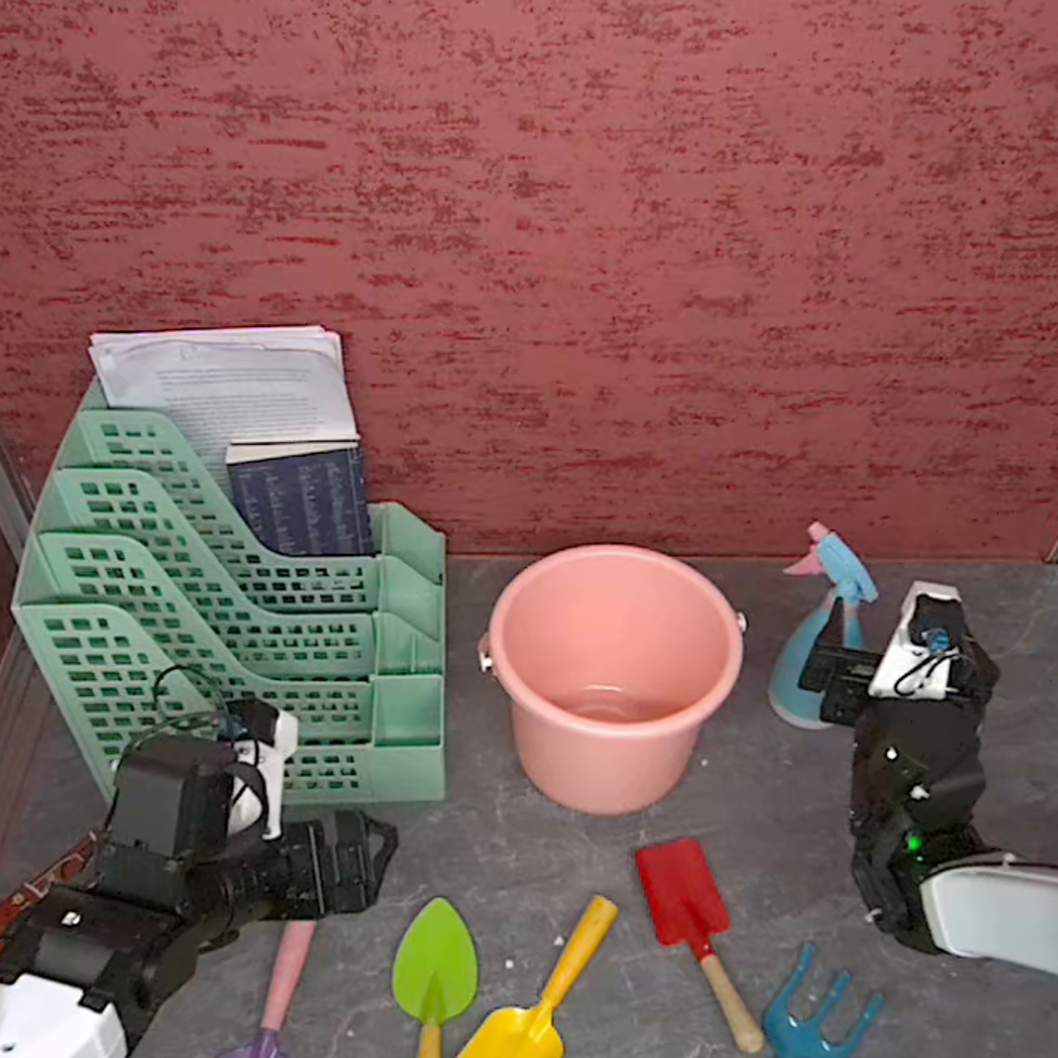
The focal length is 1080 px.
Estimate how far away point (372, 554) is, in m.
1.129
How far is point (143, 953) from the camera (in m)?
0.548
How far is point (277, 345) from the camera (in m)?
1.002
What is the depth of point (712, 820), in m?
1.025
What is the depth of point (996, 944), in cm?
64.6
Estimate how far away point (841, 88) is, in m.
0.856
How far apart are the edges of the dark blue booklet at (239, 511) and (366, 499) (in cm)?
13.0
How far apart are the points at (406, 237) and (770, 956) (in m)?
0.709
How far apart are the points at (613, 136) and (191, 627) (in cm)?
54.6
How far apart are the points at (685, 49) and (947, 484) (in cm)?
57.0
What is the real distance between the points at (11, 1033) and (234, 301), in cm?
72.2
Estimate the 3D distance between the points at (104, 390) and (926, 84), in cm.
76.4
